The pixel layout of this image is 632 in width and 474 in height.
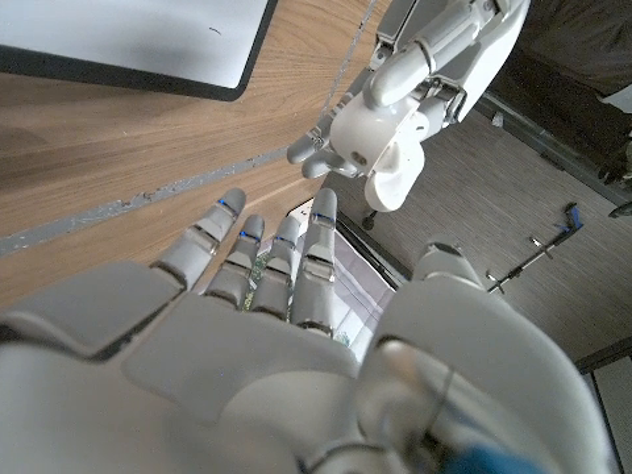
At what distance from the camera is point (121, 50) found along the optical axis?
189mm

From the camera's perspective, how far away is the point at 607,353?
1.768m

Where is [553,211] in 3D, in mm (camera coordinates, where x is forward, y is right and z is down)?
(1636, 1221, -120)

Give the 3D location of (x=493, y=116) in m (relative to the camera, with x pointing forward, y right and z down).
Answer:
(1.561, 0.872, -0.553)

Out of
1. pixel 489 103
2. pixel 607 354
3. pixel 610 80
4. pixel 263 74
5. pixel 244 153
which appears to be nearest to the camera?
pixel 263 74

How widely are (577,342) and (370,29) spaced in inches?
84.92

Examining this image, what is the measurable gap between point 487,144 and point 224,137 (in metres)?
1.670

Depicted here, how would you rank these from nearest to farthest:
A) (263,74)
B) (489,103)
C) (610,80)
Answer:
1. (263,74)
2. (610,80)
3. (489,103)

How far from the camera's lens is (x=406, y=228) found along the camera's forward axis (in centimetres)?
200.7

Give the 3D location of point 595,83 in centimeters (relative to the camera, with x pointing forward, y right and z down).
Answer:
(114.9, 98.6, -50.2)

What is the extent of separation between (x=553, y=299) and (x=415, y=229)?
2.726ft

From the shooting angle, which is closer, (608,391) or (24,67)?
(24,67)

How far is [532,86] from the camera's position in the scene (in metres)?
1.434

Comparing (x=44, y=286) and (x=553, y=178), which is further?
(x=553, y=178)

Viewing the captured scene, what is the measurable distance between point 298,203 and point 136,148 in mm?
519

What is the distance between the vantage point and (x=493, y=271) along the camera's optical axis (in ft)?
6.176

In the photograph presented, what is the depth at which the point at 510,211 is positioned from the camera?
171.9cm

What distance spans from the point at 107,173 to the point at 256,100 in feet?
0.618

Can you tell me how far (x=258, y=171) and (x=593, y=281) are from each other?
200.2 centimetres

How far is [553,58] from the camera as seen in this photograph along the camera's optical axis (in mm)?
1207

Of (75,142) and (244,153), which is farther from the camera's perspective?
(244,153)

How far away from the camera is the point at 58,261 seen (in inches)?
9.94

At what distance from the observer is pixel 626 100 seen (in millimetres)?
1112
